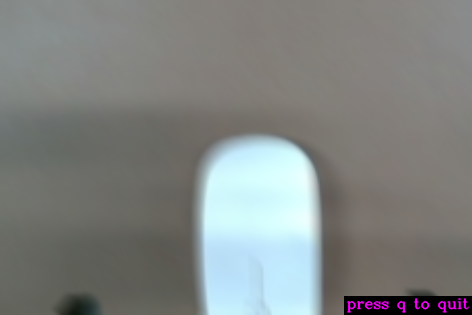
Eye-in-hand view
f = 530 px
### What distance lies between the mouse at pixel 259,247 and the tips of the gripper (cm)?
10.9 centimetres.

